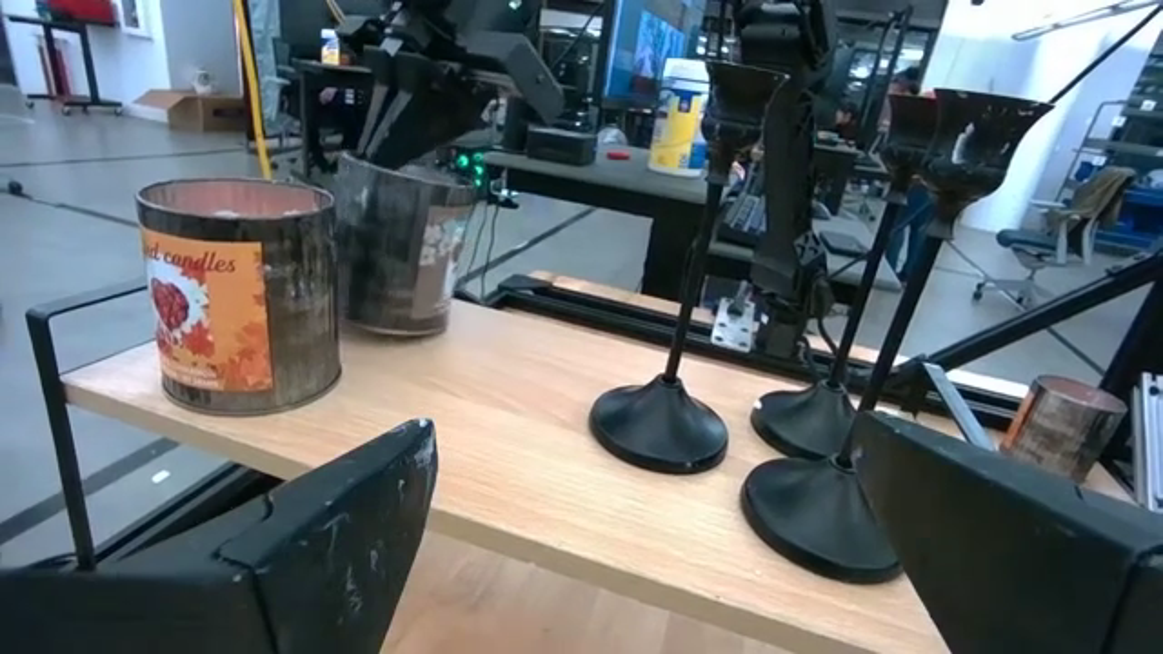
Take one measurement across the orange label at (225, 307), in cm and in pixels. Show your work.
Physical span ≈ 4.4 cm
Opposite edges: (157, 314), (263, 304)
Apparent span = √((263 - 157)² + (314 - 304)²) = 106 px
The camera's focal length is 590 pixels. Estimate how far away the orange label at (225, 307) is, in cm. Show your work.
Depth = focal length × physical span / apparent span = 590 × 4.4 / 106 = 24.5 cm
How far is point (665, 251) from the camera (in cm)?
112.4
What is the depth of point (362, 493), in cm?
7.9
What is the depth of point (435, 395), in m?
0.291
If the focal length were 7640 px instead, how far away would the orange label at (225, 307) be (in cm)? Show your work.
Depth = focal length × physical span / apparent span = 7640 × 4.4 / 106 = 317.1 cm
